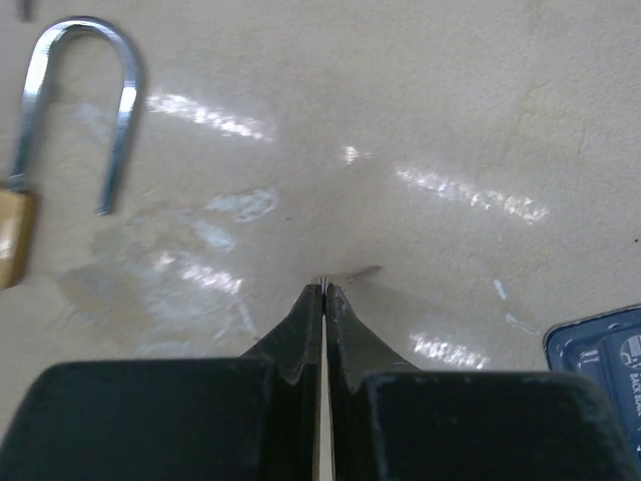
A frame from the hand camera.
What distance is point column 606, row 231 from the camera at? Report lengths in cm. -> Roughly 16.3 cm.
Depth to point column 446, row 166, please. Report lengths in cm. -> The depth is 16.4 cm.
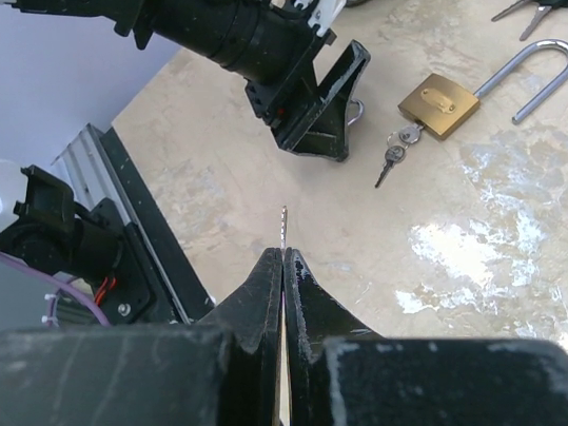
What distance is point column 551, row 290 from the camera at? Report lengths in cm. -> Roughly 27.6 cm.
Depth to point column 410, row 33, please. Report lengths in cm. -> The depth is 43.3 cm.
